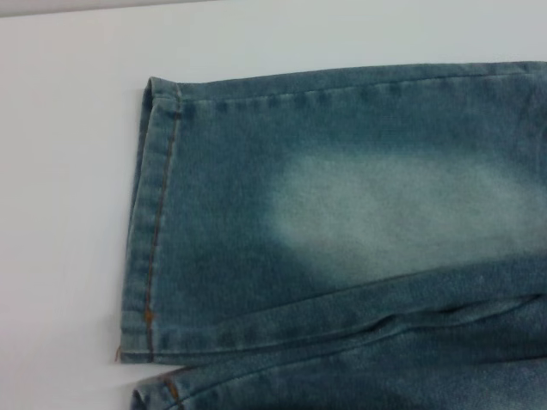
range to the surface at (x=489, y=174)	340 millimeters
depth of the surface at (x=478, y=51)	415 millimeters
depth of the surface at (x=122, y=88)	373 millimeters
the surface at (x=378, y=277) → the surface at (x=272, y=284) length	61 millimeters
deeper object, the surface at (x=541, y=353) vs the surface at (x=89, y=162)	the surface at (x=89, y=162)
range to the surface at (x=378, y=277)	300 millimeters
